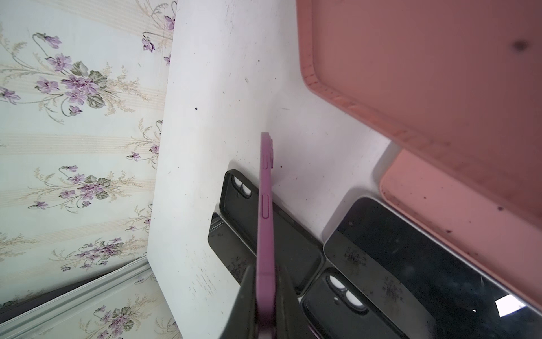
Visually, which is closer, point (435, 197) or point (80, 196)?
point (435, 197)

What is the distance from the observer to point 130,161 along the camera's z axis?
422 mm

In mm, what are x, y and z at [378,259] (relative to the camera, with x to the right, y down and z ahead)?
(86, 66, 147)

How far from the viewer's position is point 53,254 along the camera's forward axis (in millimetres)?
455

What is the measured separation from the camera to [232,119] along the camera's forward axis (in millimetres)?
243

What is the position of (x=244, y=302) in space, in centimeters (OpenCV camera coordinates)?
(-0.8, 4.6, 6.8)

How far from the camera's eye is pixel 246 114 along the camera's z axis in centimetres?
22.6

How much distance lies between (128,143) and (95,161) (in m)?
0.07

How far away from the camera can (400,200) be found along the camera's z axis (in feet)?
0.44

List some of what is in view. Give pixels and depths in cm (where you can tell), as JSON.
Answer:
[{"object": "purple phone", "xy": [265, 205], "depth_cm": 10.3}, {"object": "empty pink case", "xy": [425, 73]}, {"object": "white bench", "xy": [205, 147], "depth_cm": 29.5}]

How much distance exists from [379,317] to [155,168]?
19.31 inches

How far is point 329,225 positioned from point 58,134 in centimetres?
45.4

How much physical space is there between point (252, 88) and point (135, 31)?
0.25 metres

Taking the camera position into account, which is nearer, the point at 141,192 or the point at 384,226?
the point at 384,226

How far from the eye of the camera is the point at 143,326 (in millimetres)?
542

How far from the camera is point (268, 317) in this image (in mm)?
68

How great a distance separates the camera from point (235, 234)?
264 millimetres

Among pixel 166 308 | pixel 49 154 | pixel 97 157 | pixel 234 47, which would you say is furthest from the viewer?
pixel 166 308
